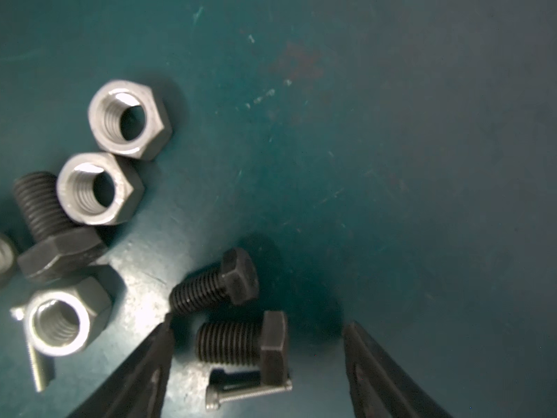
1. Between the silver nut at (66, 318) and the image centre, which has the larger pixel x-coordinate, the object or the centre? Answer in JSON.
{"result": "the centre"}
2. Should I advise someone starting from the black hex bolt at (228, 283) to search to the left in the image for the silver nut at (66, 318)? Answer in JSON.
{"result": "yes"}
